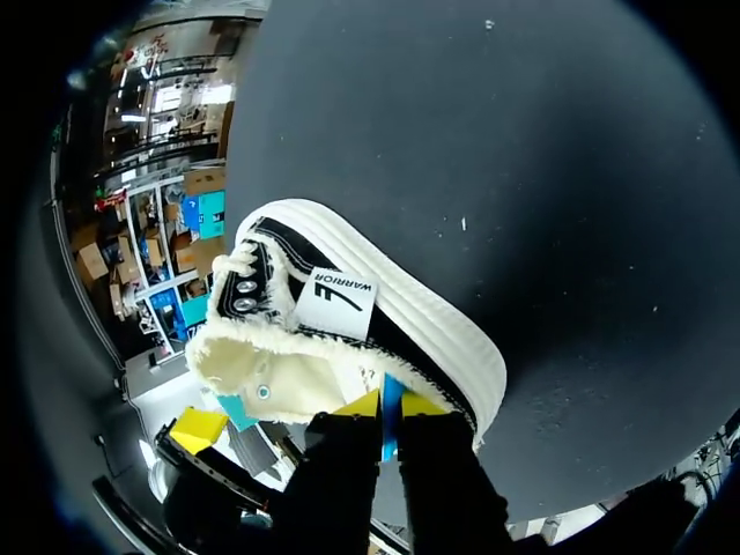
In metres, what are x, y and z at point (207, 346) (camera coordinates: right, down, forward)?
(-0.090, 0.026, 0.097)

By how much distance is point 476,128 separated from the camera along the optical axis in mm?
88

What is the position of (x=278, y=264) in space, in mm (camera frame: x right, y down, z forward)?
(-62, -18, 131)

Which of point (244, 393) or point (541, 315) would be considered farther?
point (244, 393)

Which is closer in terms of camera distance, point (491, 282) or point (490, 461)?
point (491, 282)

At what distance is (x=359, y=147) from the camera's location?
137mm

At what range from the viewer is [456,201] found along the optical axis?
0.11 metres

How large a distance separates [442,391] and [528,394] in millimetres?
64

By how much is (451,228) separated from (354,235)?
0.07 meters

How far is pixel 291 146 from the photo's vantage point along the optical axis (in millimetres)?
186

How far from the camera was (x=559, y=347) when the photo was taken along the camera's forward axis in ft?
0.31

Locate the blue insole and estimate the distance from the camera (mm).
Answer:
(390, 427), 91 mm

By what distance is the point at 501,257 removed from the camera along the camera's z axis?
4.10 inches

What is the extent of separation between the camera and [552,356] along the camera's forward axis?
0.322 ft

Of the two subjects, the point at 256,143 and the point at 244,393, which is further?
the point at 256,143

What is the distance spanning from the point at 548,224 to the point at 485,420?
9.2 cm

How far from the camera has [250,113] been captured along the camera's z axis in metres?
0.23

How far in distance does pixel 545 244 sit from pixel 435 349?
2.65 inches
